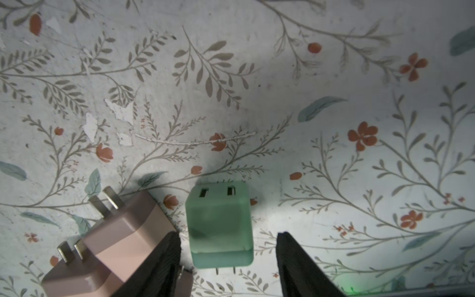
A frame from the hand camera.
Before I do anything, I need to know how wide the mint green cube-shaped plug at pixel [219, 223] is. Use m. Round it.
Around 0.04 m.

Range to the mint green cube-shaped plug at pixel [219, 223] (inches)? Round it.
Around 4 in.

